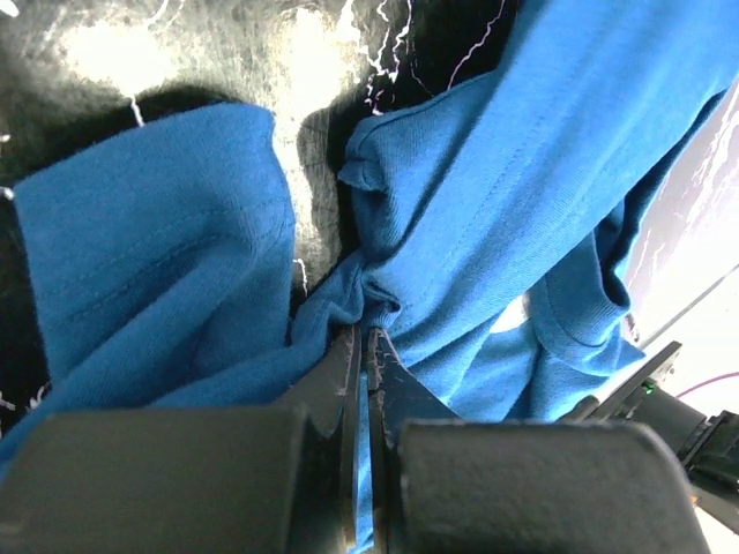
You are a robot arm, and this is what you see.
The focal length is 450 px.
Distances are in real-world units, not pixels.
Can you measure the spot at pixel x=148, y=240 to the spot at pixel x=685, y=457?
483 mm.
Can you measure the spot at pixel x=513, y=83 to the spot at pixel x=516, y=94?
3 mm.
Can you measure the spot at pixel x=223, y=192 to the spot at pixel x=143, y=147?
15 mm.
